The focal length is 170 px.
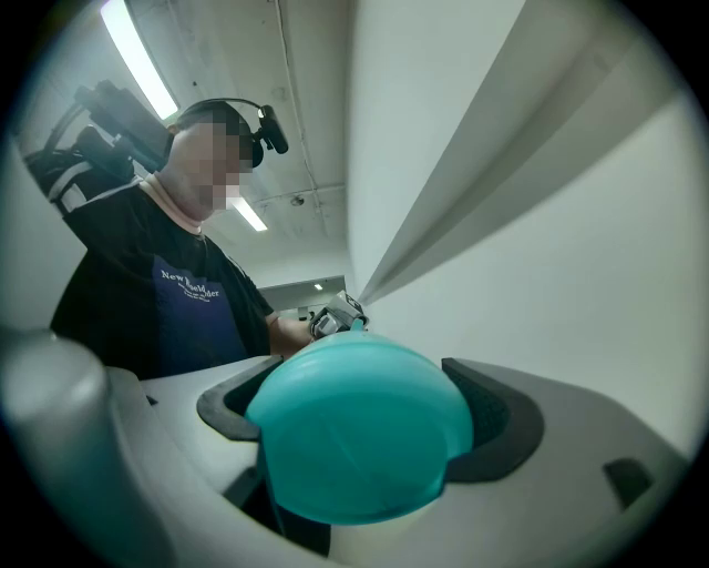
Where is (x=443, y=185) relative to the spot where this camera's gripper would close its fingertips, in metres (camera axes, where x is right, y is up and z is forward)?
(0.227, 0.299, 0.272)

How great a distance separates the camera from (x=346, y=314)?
0.310 metres

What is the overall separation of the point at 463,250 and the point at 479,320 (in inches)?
8.90

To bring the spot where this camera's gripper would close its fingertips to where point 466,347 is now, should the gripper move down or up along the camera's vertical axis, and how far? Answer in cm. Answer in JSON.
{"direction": "down", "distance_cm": 19.1}

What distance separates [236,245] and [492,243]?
4.922 m

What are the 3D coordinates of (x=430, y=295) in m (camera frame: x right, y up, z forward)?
(0.333, -0.074, 0.750)

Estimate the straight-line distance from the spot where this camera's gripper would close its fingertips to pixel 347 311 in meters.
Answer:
0.211

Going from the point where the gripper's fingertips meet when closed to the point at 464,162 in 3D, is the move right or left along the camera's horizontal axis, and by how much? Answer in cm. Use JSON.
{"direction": "right", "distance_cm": 24.6}

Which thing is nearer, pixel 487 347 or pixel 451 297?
pixel 487 347

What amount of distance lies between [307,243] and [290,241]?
429 mm

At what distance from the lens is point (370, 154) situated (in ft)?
2.501

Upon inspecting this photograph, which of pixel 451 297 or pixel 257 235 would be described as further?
pixel 257 235

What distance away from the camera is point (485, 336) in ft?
1.393

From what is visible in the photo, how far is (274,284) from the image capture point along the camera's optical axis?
3.581 meters

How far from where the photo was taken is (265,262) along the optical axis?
3.689 metres

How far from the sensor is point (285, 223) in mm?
3212

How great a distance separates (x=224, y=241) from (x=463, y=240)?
4.692 m

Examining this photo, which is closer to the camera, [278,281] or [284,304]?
[278,281]

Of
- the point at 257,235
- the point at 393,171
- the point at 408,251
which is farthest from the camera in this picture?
the point at 257,235

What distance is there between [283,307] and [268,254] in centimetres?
244.9

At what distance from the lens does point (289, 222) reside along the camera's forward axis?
10.586ft

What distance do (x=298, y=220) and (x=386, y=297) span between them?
262.4 centimetres

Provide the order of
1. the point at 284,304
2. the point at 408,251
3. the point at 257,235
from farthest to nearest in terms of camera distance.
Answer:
the point at 284,304
the point at 257,235
the point at 408,251

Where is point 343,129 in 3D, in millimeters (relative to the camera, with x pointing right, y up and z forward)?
(-165, 1615, 1439)

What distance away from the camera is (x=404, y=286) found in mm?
1062

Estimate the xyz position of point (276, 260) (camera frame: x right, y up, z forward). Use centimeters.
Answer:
(-195.4, 46.4, 370.3)

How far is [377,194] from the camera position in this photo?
0.796 metres
